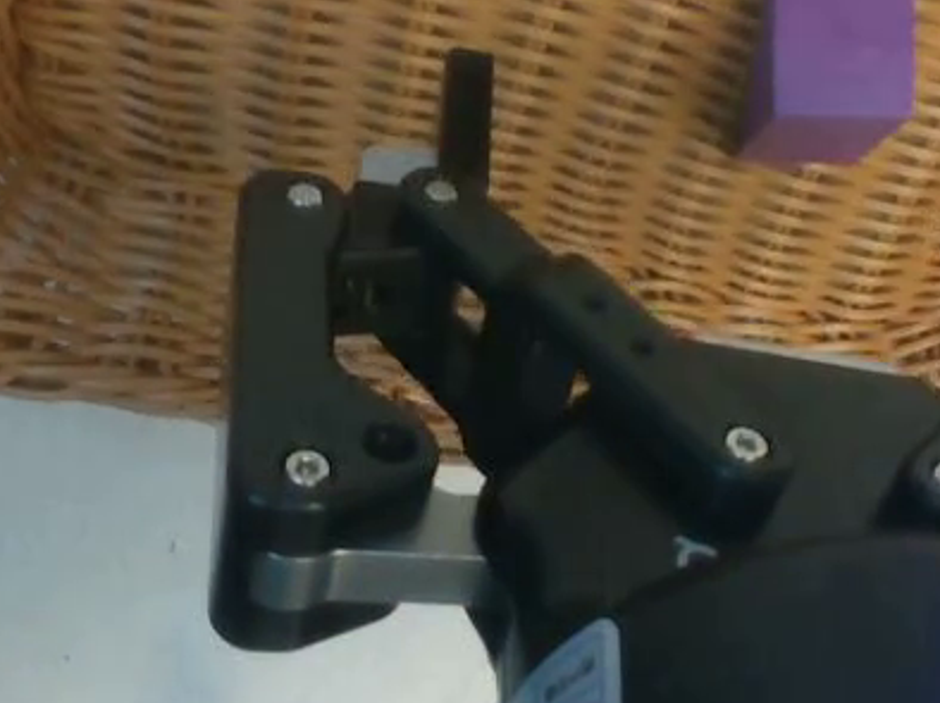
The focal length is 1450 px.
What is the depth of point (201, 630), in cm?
45.6
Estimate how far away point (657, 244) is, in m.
0.357
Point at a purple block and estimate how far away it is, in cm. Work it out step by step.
Location: (836, 63)
Edge pixels: (763, 31), (914, 54)
Size in pixels = √((914 - 763)² + (54 - 31)²) = 153 px
Real size ≈ 3.1 cm
Distance from the camera = focal length × real size / size in pixels = 1450 × 3.1 / 153 = 29.4 cm
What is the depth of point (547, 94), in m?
0.326
